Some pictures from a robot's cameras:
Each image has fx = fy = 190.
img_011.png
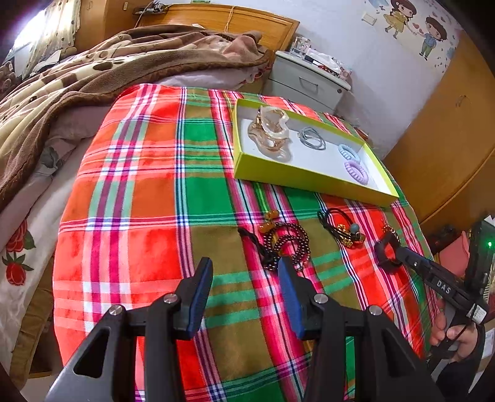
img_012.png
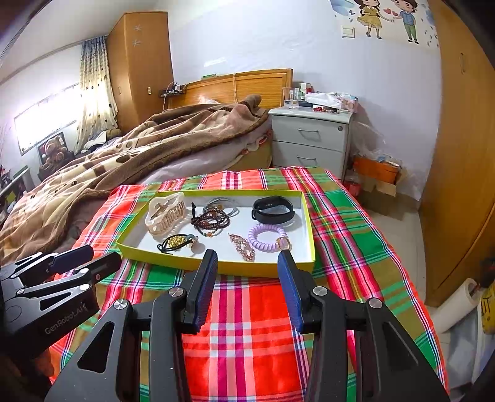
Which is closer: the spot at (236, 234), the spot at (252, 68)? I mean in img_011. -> spot at (236, 234)
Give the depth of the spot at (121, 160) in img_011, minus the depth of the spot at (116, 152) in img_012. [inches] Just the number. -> -28.8
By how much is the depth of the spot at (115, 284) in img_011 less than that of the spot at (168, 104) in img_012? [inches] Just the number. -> 67.9
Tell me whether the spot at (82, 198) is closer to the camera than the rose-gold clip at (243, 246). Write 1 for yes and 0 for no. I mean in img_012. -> 0
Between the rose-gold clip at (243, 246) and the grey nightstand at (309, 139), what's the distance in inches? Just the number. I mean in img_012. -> 29.8
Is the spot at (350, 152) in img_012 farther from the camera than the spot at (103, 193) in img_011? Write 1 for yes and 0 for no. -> 1
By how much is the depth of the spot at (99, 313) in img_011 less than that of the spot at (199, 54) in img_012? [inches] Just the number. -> 52.0
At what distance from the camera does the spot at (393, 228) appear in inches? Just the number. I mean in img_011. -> 9.7
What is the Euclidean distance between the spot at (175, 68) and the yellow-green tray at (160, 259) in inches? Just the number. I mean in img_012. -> 91.4
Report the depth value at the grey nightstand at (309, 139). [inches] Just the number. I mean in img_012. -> 33.0
